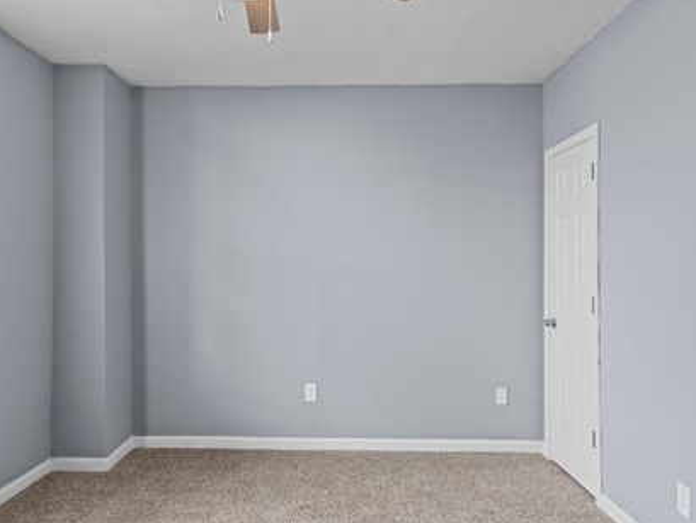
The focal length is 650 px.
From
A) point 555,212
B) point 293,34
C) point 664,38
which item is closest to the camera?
point 664,38

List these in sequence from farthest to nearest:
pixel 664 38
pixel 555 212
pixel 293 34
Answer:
pixel 555 212 > pixel 293 34 > pixel 664 38

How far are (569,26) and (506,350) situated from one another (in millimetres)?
2099

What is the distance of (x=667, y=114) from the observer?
106 inches

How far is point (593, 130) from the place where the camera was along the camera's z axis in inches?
136

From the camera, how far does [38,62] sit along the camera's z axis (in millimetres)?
3738

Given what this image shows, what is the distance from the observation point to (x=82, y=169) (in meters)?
3.95

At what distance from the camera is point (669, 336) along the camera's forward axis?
271 centimetres

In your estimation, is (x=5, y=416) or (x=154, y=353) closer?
(x=5, y=416)

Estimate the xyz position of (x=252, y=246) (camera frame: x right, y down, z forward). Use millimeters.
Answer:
(-649, -105, 4416)

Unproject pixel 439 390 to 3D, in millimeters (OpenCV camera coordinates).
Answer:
(618, 870, 4403)

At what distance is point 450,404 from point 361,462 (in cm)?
74

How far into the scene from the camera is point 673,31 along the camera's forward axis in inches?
104

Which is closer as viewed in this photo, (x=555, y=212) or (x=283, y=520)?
(x=283, y=520)

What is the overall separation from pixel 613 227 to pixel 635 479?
119 centimetres

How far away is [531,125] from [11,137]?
318 cm

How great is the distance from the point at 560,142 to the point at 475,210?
2.32ft

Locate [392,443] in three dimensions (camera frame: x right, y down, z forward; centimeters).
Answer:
(30, 122, 438)

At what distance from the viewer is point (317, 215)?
14.4 ft

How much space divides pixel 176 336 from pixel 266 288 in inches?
27.5

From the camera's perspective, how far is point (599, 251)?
3414 mm

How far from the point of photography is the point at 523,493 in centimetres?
359

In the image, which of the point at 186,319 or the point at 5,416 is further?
the point at 186,319
